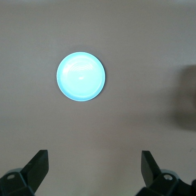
(1) depth of the point at <131, 70>
A rough figure will do. Spell it out.
Solution: six hundred millimetres
(2) Is the empty light-blue plate near <81, 76> less than 1000 millimetres away from where the picture was taken?
Solution: yes
(3) the depth at the point at <19, 143>? A rough figure will do. Spell it out.
Solution: six hundred seventy-seven millimetres
(4) From where this photo was taken, how far away is the point at <177, 98>? A rough figure will do. Spell it out.
Solution: five hundred ninety-nine millimetres
